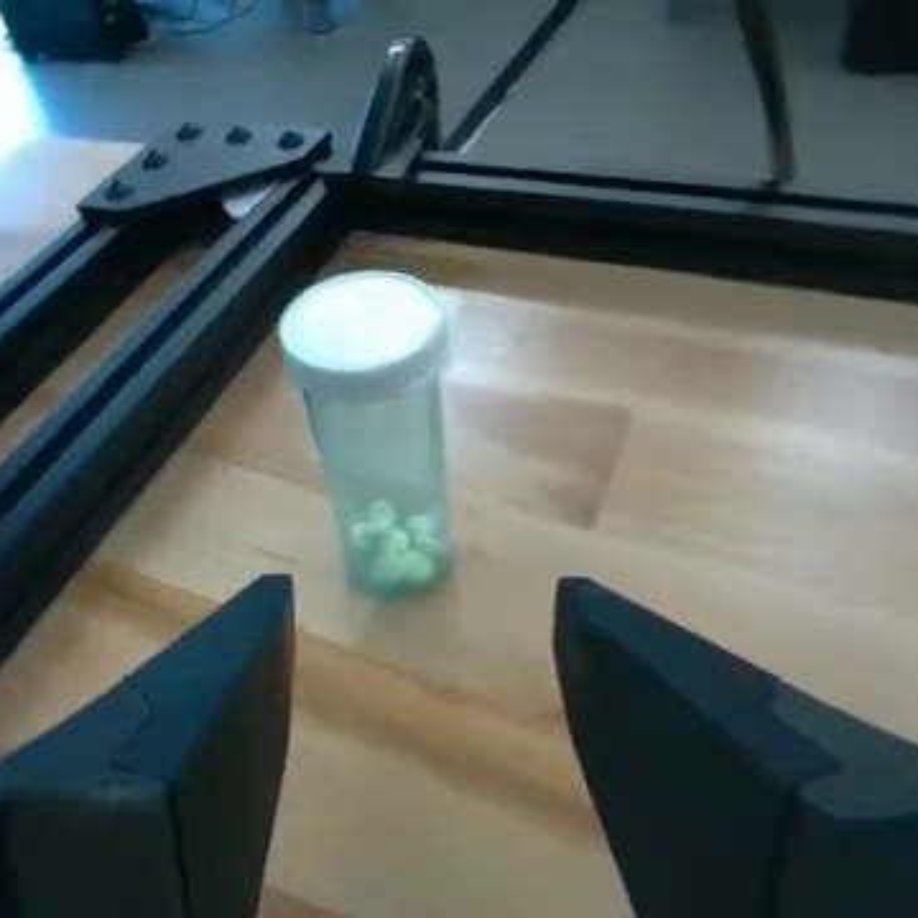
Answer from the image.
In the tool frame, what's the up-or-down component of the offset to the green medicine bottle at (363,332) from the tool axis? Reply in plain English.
The up/down move of the end effector in its own frame that lines it up with the green medicine bottle is 2.9 cm up.
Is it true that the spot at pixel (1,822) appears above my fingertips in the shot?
No.
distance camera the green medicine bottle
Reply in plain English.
The range from the camera to the green medicine bottle is 14.0 cm.
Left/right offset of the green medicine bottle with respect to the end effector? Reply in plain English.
The left/right gap between the gripper fingers and the green medicine bottle measures 0.8 cm to the left.
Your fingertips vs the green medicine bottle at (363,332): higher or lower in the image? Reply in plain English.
In the image, the fingertips appear lower than the green medicine bottle at (363,332).
